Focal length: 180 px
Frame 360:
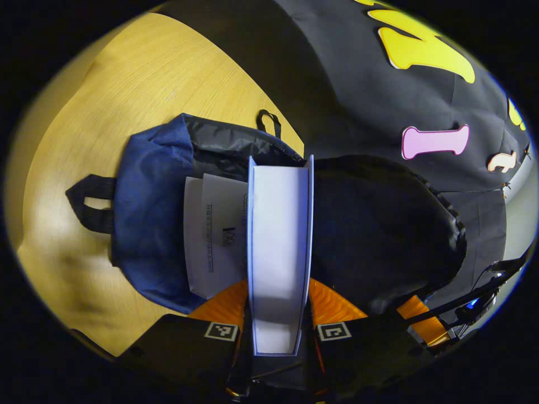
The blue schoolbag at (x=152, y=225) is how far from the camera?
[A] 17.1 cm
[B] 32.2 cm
A
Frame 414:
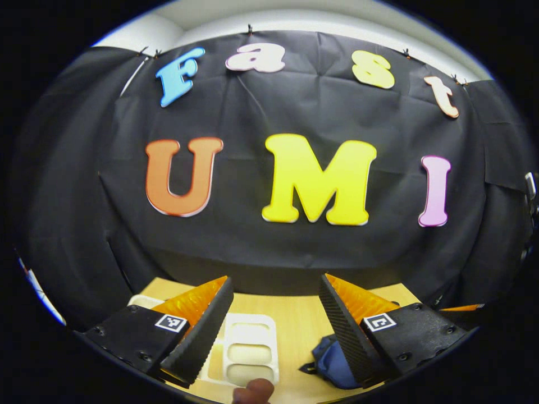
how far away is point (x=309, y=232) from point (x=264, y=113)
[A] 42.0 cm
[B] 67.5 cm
A
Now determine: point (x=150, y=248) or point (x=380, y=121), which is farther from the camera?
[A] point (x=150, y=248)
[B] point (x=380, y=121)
A
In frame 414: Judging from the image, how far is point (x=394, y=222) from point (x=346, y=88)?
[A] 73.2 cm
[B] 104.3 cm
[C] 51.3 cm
C
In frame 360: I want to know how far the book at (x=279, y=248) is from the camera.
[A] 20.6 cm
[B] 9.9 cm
B
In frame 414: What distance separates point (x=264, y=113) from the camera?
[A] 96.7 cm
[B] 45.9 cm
B
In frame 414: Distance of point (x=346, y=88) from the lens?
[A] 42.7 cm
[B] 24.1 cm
A
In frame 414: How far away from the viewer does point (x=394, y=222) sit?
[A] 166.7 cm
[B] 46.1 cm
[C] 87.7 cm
B
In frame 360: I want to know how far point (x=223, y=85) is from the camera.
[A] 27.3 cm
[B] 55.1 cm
A
